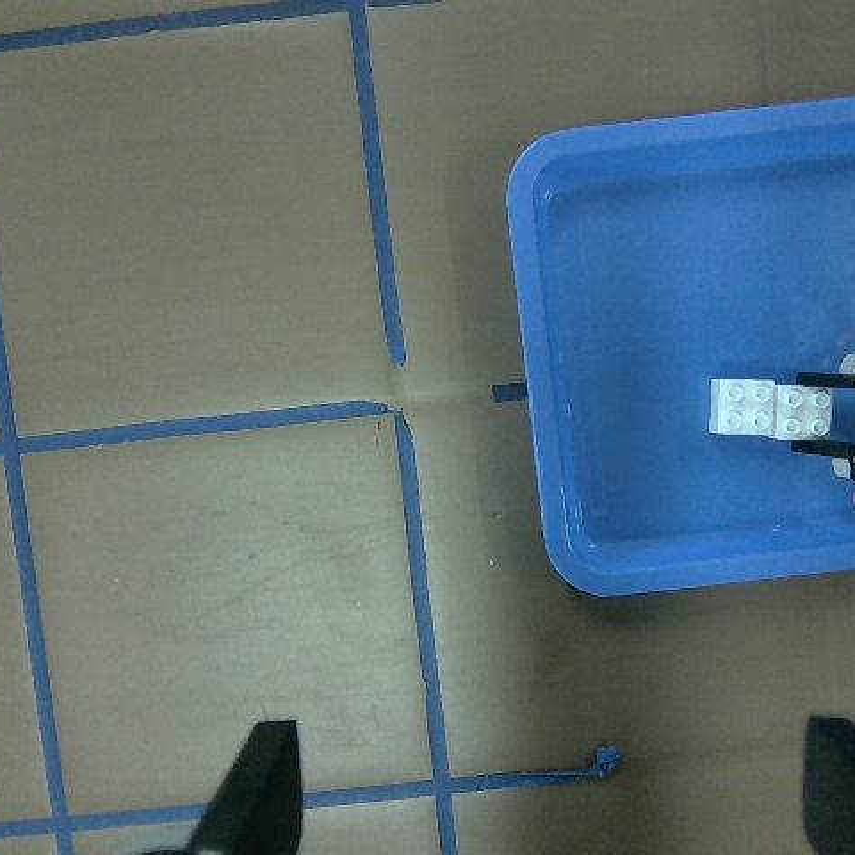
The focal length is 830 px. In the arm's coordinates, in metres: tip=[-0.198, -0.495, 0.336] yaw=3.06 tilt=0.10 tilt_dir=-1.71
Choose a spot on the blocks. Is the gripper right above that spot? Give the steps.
Blocks: at (747, 408)
Going straight down, the gripper lands at: (515, 518)
Offset right in the picture ≈ 0.136 m
Offset up in the picture ≈ 0.064 m
Picture right, in the arm's axes = (cos(yaw), sin(yaw)) = (cos(3.06), sin(3.06)) = (-0.997, 0.082)
Picture up, in the arm's axes = (-sin(yaw), cos(yaw)) = (-0.082, -0.997)
Move = offset right · picture right + offset up · picture up = 0.136 · (-0.997, 0.082) + 0.064 · (-0.082, -0.997) = (-0.141, -0.053) m
Target = tip + move = (-0.198, -0.495) + (-0.141, -0.053) = (-0.339, -0.548) m
Length of the move = √((-0.141)² + (-0.053)²) = 0.151 m
Lined up (within 0.02 m)? 0.151 ≥ 0.02, so no
